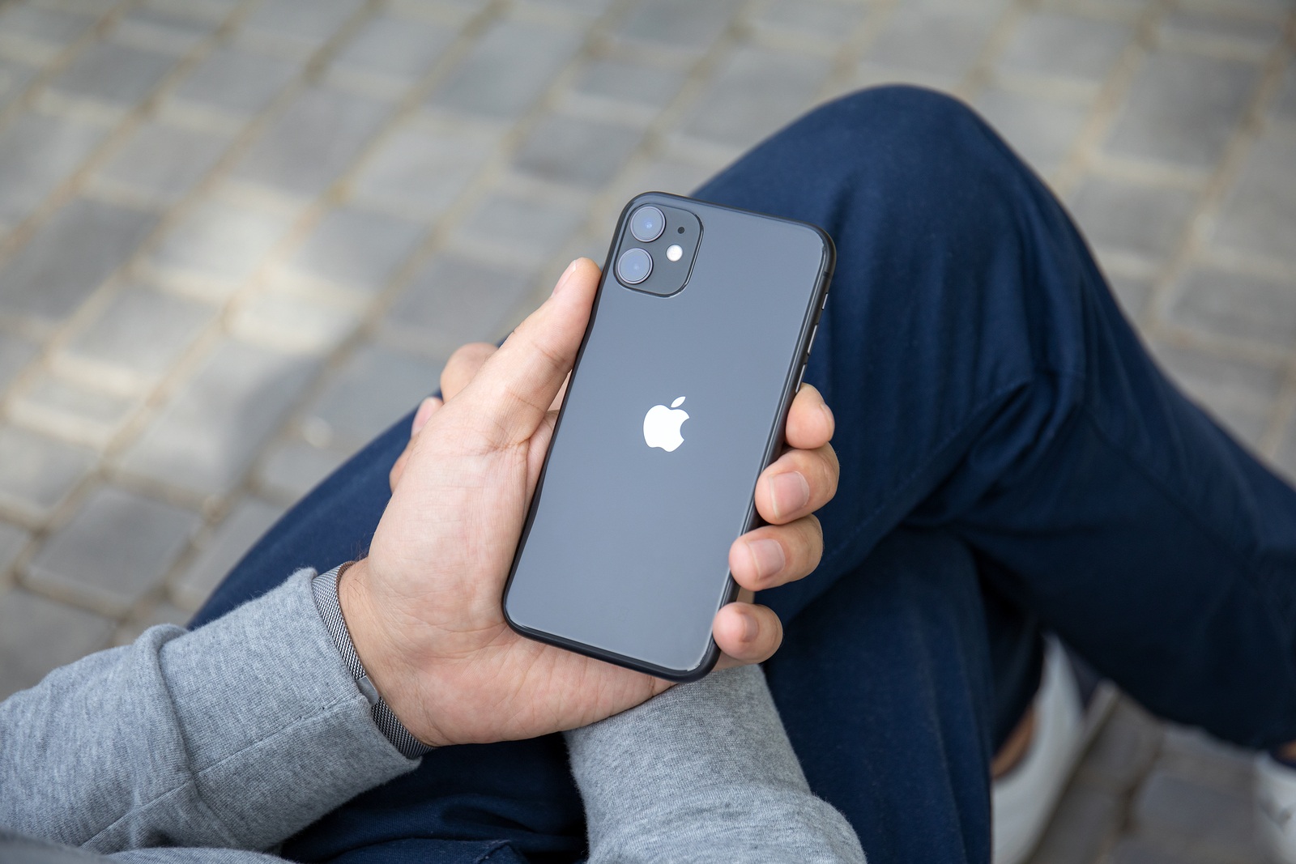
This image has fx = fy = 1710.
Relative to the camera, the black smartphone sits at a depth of 0.527 m.
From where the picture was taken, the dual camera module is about 0.546 m away.
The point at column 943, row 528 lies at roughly 0.611 m from the camera.
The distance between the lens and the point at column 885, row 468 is 0.559 m.
